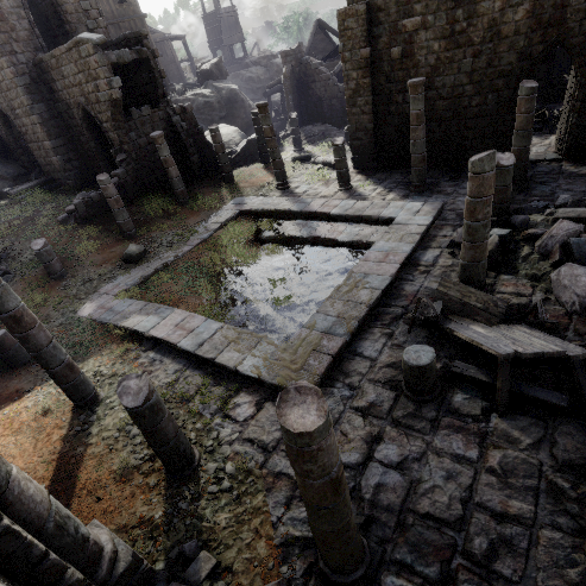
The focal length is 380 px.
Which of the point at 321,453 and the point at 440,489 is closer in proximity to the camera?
the point at 321,453

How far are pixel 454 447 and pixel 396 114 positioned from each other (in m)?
15.7

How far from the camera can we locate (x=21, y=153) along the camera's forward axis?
77.7 feet

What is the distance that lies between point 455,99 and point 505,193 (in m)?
7.26

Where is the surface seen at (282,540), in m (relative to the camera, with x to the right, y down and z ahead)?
(-0.17, 3.82, 5.59)

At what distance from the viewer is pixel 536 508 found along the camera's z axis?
5.25 meters

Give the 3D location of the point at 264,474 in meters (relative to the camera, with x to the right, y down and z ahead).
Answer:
(-0.51, 3.28, 6.60)

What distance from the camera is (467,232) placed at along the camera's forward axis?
863 cm

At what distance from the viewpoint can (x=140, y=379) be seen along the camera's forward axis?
19.9ft

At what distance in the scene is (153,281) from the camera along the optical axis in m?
14.0

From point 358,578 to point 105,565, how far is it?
324 centimetres

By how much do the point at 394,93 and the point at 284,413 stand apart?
17.5 m

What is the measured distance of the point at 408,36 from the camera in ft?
52.3

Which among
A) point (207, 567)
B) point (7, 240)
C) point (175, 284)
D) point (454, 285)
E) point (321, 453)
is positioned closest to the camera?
point (321, 453)

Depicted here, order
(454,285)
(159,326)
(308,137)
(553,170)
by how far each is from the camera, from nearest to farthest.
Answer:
(454,285)
(159,326)
(553,170)
(308,137)

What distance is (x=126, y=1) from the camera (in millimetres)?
33369

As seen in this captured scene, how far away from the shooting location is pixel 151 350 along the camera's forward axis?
10.3 metres

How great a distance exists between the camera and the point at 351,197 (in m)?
16.9

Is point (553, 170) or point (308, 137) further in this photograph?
point (308, 137)

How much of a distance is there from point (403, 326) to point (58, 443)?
26.7ft

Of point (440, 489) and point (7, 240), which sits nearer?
point (440, 489)

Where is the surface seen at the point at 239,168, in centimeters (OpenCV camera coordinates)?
(-343, -785, 2489)

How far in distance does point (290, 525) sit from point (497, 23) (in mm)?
17375
